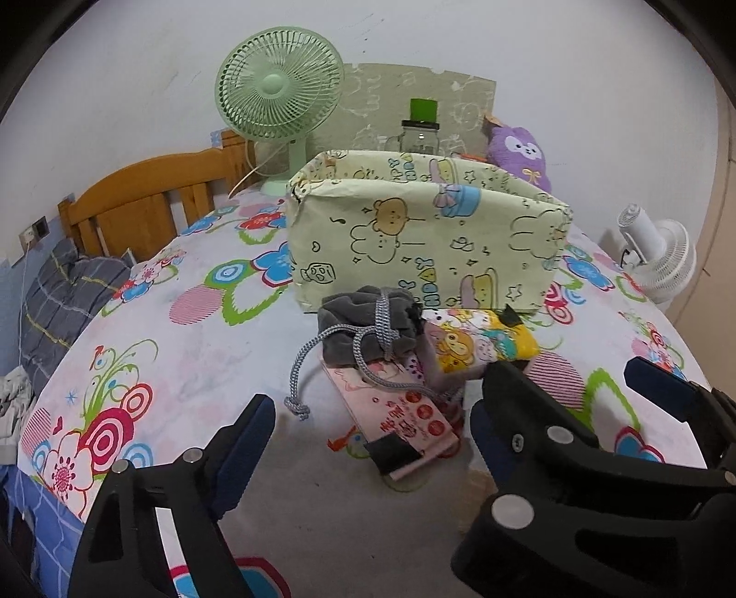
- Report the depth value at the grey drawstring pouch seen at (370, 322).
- 0.146 m
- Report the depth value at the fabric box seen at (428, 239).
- 0.166 m
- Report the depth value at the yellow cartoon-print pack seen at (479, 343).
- 0.152 m
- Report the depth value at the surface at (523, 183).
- 0.205 m
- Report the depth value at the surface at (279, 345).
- 0.182 m
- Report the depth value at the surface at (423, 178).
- 0.270 m
